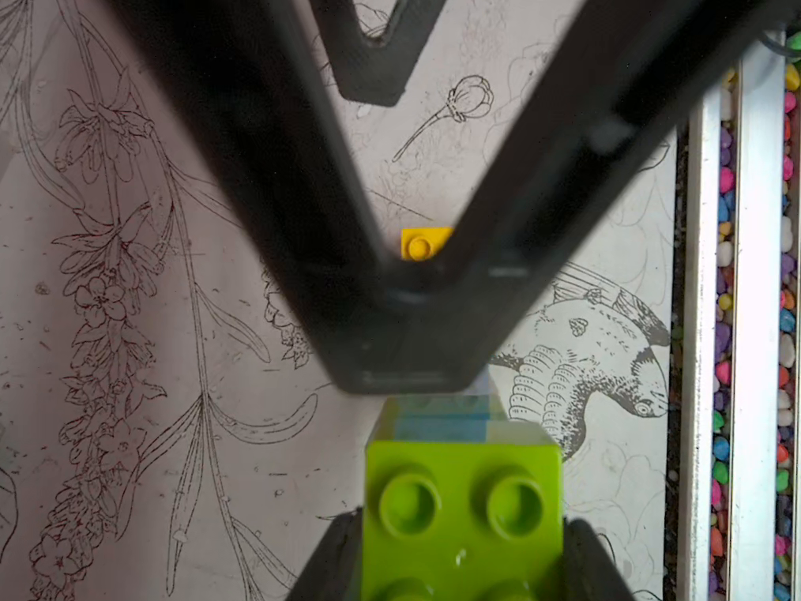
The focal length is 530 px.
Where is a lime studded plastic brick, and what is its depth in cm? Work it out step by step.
Pixel: (464, 471)
Opposite edges: (364, 522), (561, 524)
Size in pixels = √((561 − 364)² + (524 − 522)²) = 197 px
Actual size ≈ 3.0 cm
Distance from the camera = focal length × actual size ÷ size in pixels = 530 × 3.0 ÷ 197 = 8.1 cm
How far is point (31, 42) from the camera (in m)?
0.24
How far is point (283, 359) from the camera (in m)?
0.24
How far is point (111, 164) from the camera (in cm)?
24.2
